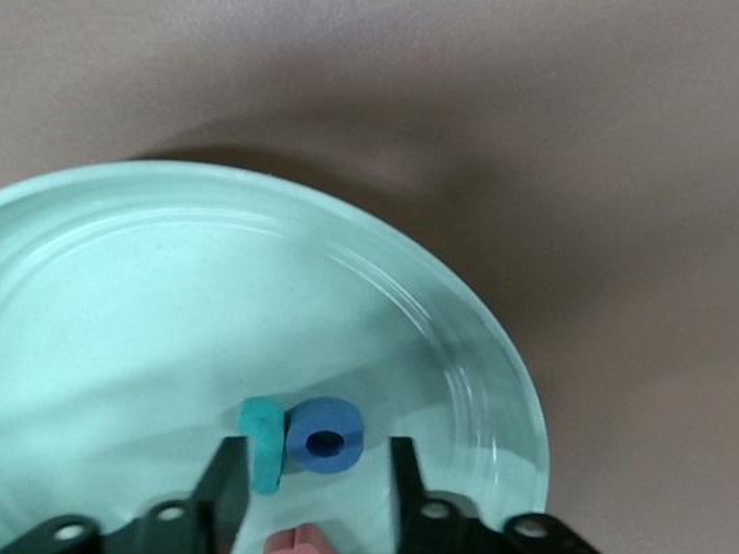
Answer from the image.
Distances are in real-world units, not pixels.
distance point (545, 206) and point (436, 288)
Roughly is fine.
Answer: Around 4 centimetres.
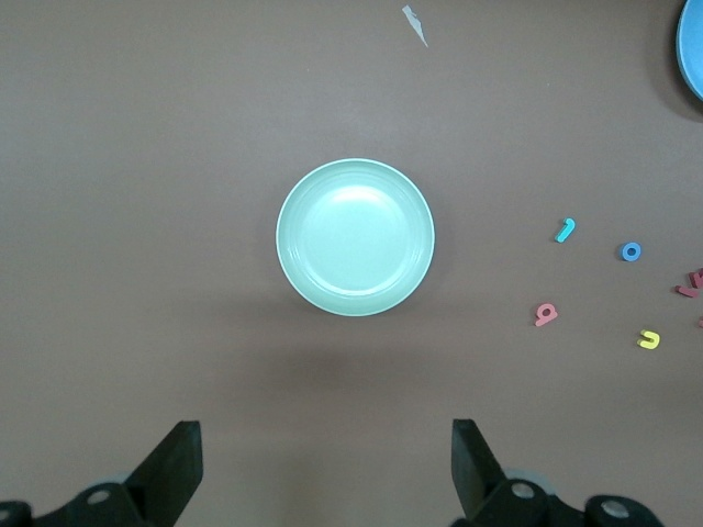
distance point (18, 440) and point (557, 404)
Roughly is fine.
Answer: Around 76 centimetres.
